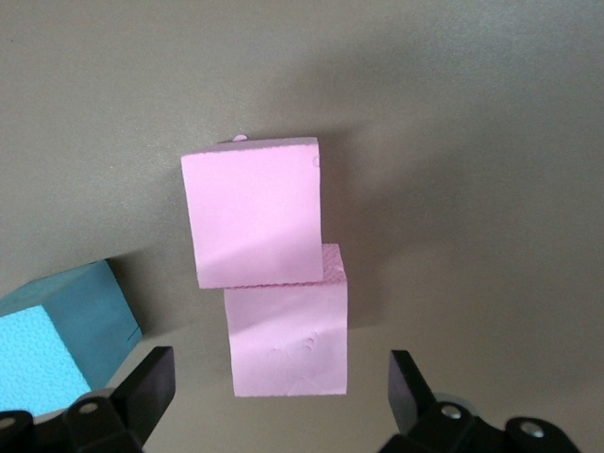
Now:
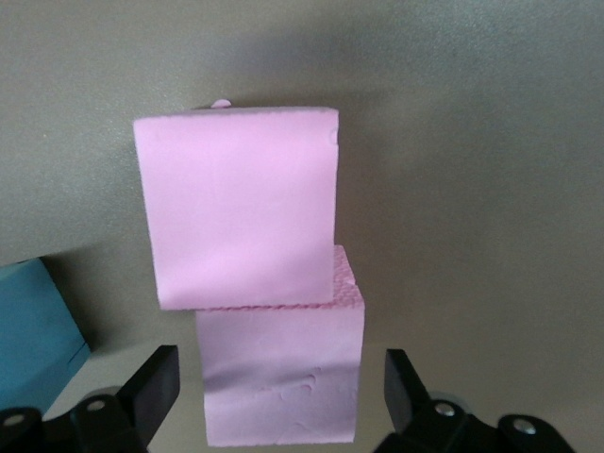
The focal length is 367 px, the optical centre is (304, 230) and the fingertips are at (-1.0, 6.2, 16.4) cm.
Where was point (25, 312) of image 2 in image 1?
[94, 302]
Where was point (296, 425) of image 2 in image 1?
[301, 379]
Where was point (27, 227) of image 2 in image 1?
[97, 236]
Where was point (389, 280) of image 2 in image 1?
[377, 271]
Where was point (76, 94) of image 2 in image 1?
[134, 136]
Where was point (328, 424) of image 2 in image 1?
[326, 379]
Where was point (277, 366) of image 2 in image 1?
[284, 331]
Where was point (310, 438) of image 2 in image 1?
[312, 390]
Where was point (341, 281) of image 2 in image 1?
[332, 268]
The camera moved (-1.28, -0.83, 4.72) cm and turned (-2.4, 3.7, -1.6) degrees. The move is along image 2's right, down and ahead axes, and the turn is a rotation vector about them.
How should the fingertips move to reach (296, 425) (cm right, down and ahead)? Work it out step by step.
Match in image 1: (301, 379)
Lens distortion: small
Without the rotation = (301, 379) rotated by (2.4, -3.7, 1.6) degrees = (274, 361)
Shift in y = 361 - 425 = -64 px
Pixels from centre = 361 - 230 = 131 px
Depth = (focal length * move down - pixels from centre * move ahead) / shift = (367 * (-0.83) - 131 * 4.72) / (-64) = (-304.61 - 618.32) / (-64) = -922.93 / (-64) = 14.4 cm
Right of the camera = (x - centre x) * depth / focal length = (296 - 304) * 14.4 / 367 = -0.3 cm
Down from the camera = (y - centre y) * depth / focal length = (425 - 230) * 14.4 / 367 = 7.7 cm
From the fingertips = (right, down, depth) - fingertips = (-0.3, 7.7, 14.4) - (-1.0, 6.2, 16.4) = (0.7, 1.5, -2.0) cm
Would the fingertips close on that exact spot? maybe
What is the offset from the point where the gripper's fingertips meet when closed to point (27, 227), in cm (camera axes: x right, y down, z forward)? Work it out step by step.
Match in image 1: (97, 236)
Lens distortion: small
Without the rotation = (97, 236) rotated by (2.4, -3.7, 1.6) degrees = (65, 214)
Shift in x = 65 - 27 = 38 px
Pixels from centre = 65 - 304 = -239 px
Depth = (focal length * move right - pixels from centre * move ahead) / shift = (367 * (-1.28) - (-239) * 4.72) / 38 = (-469.76 - (-1128.08)) / 38 = 658.32 / 38 = 17.3 cm
Right of the camera ≈ -13.2 cm
Down from the camera ≈ -0.1 cm
From the fingertips = (right, down, depth) - fingertips = (-13.2, -0.1, 17.3) - (-1.0, 6.2, 16.4) = (-12.2, -6.3, 0.9) cm
Would the fingertips close on that exact spot? no
